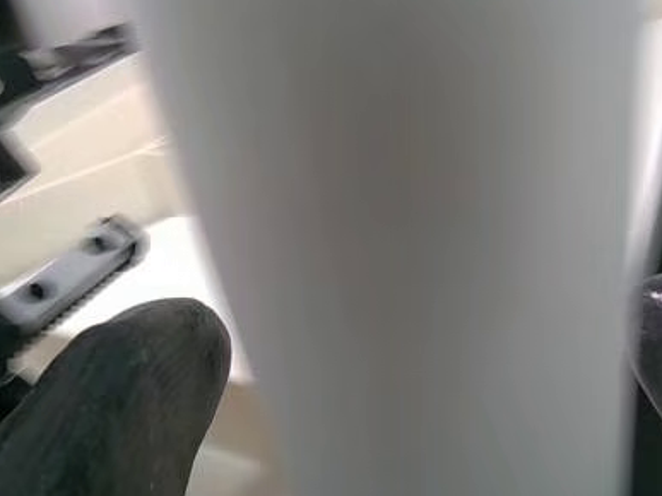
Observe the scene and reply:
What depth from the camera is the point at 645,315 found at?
84mm

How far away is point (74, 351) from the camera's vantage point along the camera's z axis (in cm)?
7.2

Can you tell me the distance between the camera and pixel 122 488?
6.5cm

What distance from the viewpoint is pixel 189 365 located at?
82mm

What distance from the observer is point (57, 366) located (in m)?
0.070

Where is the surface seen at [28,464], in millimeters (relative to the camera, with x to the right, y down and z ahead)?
(-25, 18, 59)

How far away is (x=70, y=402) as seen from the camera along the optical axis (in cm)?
6.5

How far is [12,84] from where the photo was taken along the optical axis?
11.4cm

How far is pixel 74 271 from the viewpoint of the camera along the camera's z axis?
164mm

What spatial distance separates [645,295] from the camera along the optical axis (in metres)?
0.084
